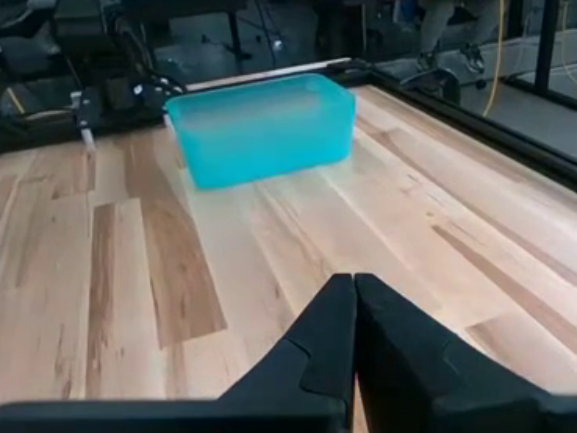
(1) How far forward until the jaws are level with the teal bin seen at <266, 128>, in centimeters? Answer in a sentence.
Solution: Projected onto the approach axis, the distance from the fingertips to the teal bin seen at <266, 128> comes to 38.6cm.
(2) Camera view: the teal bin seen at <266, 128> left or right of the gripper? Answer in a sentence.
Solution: In this image, the teal bin seen at <266, 128> sits on the gripper's left.
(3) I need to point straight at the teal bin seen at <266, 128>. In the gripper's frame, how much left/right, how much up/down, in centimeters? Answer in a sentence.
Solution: The in-plane displacement from the gripper axis to the teal bin seen at <266, 128> amounts to 5.4cm left and 4.5cm down.
